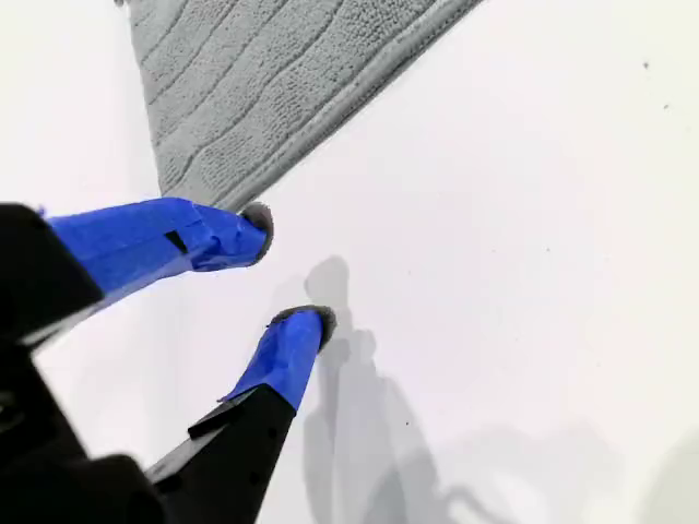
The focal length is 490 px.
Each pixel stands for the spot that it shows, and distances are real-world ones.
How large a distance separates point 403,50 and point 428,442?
0.119m

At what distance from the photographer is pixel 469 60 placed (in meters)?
0.142

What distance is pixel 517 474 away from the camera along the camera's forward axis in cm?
12.0

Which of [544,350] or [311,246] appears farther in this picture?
[311,246]

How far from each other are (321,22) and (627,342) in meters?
0.153

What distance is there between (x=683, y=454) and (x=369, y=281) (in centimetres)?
9.2

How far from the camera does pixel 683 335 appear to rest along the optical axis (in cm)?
10.1

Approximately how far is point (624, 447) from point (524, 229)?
0.054 meters

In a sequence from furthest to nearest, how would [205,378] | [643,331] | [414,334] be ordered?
1. [205,378]
2. [414,334]
3. [643,331]

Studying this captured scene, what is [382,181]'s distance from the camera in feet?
0.529

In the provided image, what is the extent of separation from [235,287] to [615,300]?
14.4cm

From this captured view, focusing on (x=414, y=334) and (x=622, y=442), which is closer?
(x=622, y=442)

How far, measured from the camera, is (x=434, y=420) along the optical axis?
0.138 metres

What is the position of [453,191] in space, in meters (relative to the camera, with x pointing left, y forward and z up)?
(-0.029, 0.143, 0.020)

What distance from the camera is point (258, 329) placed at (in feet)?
0.628

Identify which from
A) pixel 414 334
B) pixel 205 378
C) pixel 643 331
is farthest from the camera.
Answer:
pixel 205 378

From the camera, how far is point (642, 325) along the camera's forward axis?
106 mm

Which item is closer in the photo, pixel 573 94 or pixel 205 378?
pixel 573 94

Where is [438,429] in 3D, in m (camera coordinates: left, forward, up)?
(-0.023, 0.136, -0.046)

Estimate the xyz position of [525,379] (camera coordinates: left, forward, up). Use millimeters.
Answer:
(-43, 122, -29)

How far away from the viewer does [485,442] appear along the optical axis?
0.127 m

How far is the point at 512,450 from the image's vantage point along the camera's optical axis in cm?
12.2

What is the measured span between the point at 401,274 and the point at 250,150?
100 millimetres
